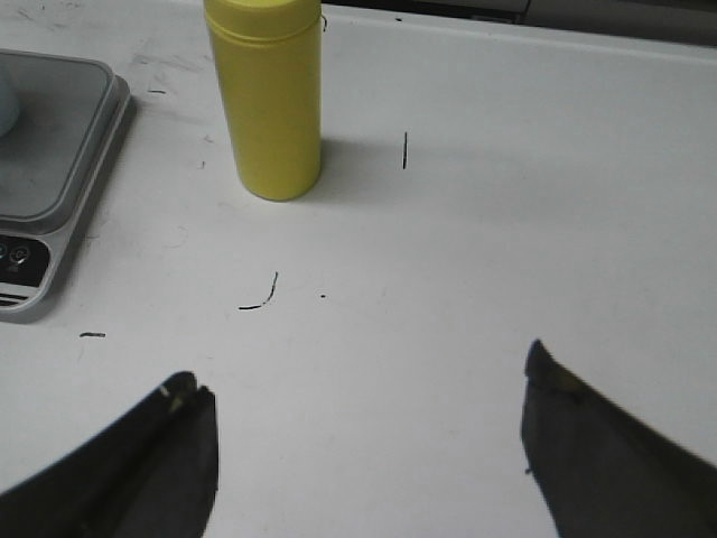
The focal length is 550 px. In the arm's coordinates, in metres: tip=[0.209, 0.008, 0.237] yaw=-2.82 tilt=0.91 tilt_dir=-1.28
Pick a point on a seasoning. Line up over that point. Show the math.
Seasoning: pixel (267, 96)
Spot straight below the gripper: (353, 526)
Offset right in the image ~ -0.050 m
Offset up in the image ~ 0.210 m
Image right, in the arm's axes = (cos(yaw), sin(yaw)) = (cos(-2.82), sin(-2.82)) = (-0.949, -0.316)
Image up, in the arm's axes = (-sin(yaw), cos(yaw)) = (0.316, -0.949)
Move = offset right * image right + offset up * image up = -0.050 * (-0.949, -0.316) + 0.210 * (0.316, -0.949) = (0.114, -0.183) m
Target = tip + move = (0.209, 0.008) + (0.114, -0.183) = (0.323, -0.175) m
Length of the move = sqrt(0.114**2 + (-0.183)**2) = 0.216 m
Lined up before the move (within 0.02 m)? 0.216 >= 0.02, so no
